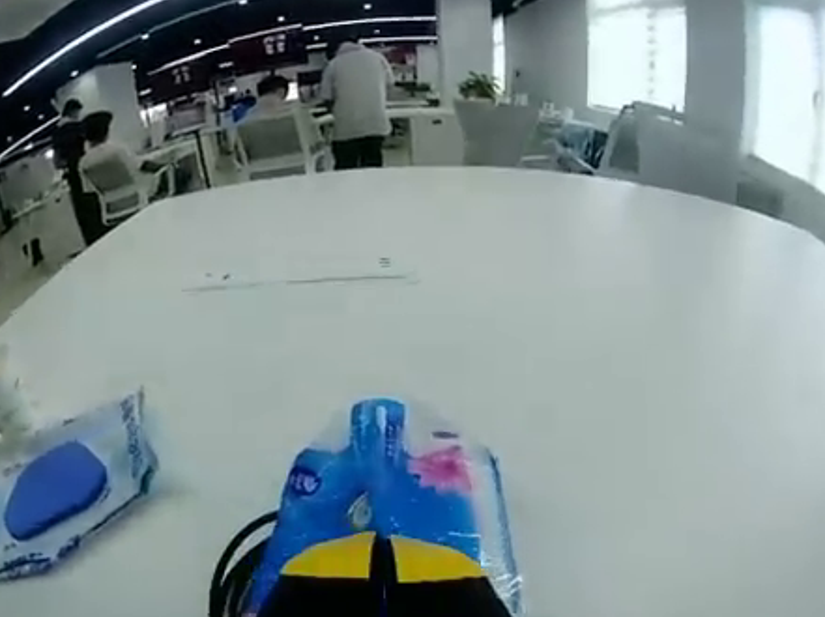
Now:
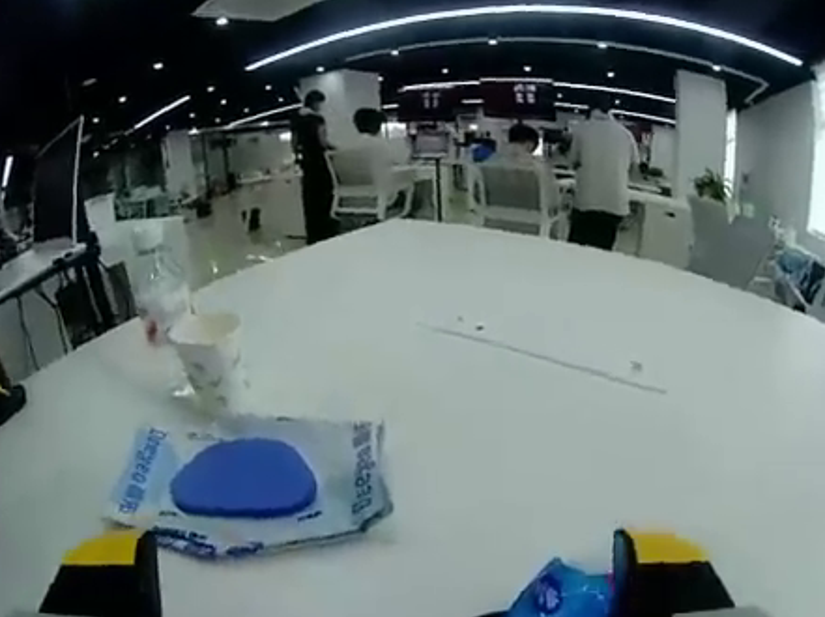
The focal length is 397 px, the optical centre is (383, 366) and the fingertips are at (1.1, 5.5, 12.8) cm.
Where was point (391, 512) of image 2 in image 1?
[159, 463]
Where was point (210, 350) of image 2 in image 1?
out of view
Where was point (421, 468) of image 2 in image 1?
[187, 417]
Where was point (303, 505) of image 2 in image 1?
[99, 490]
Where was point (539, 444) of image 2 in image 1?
[291, 358]
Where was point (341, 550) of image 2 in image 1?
[138, 516]
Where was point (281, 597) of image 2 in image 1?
[103, 576]
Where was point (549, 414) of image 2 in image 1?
[299, 329]
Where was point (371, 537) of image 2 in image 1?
[156, 494]
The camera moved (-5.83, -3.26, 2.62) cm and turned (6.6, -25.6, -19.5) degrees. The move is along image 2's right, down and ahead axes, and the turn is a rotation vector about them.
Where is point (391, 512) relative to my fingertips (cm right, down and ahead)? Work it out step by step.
Same point in image 1: (159, 463)
Lens distortion: too large to triangulate
Depth ≈ 25.5 cm
Right of the camera ≈ 0.5 cm
Down from the camera ≈ 9.8 cm
From the fingertips = (right, down, depth) - fingertips = (0.5, 9.8, 25.5) - (1.1, 5.5, 12.8) = (-0.6, 4.3, 12.7) cm
Between the fingers? no
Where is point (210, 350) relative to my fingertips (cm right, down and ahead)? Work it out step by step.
Same point in image 1: out of view, so can't triangulate
Depth ≈ 30.6 cm
Right of the camera ≈ -14.3 cm
Down from the camera ≈ -1.4 cm
From the fingertips = (right, down, depth) - fingertips = (-14.3, -1.4, 30.6) - (1.1, 5.5, 12.8) = (-15.4, -6.9, 17.8) cm
Between the fingers? no
